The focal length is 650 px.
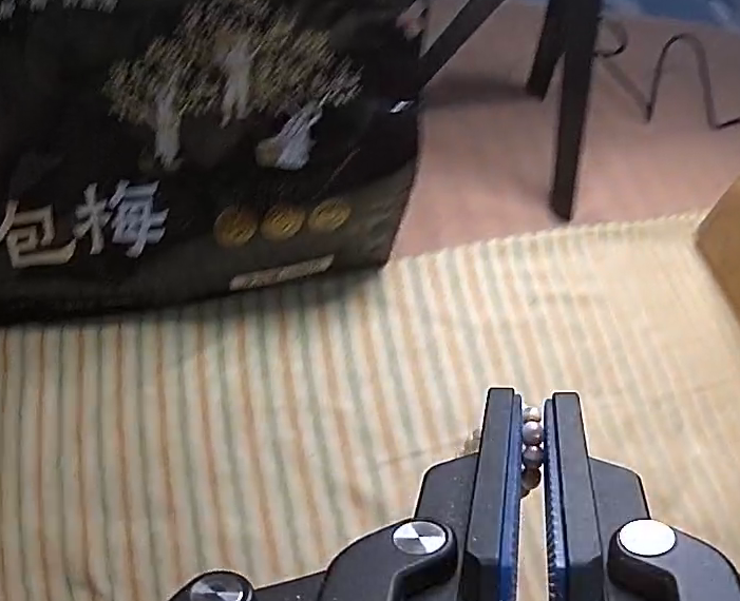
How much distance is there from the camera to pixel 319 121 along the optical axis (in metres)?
0.24

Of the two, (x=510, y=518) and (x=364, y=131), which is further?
(x=364, y=131)

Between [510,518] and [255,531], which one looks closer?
[510,518]

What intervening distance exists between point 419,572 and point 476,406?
0.21m

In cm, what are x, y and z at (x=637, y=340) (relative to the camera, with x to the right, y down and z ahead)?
(13.2, 2.1, 30.6)

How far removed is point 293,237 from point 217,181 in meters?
0.04

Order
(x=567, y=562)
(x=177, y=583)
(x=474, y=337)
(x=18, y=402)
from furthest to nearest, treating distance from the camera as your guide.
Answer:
1. (x=474, y=337)
2. (x=18, y=402)
3. (x=177, y=583)
4. (x=567, y=562)

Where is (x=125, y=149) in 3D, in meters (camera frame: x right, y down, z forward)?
(-0.095, -0.054, 0.231)

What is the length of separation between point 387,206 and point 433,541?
0.690 ft

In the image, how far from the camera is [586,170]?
386 mm

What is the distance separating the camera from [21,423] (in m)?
0.24

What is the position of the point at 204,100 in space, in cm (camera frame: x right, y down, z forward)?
(-6.3, -7.1, 22.7)

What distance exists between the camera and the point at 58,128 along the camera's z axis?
217 mm

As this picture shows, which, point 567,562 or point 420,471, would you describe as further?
point 420,471

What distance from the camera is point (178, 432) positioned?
9.90 inches

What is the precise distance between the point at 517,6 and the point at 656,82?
5.27 inches

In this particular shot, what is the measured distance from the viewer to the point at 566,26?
30.1 cm

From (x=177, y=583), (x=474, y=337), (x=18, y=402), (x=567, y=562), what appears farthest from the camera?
(x=474, y=337)

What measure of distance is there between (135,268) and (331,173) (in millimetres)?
91

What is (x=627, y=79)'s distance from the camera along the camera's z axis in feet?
1.49

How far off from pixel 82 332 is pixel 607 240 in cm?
27.3

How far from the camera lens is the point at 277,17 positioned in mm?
214

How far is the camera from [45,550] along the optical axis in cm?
21.4
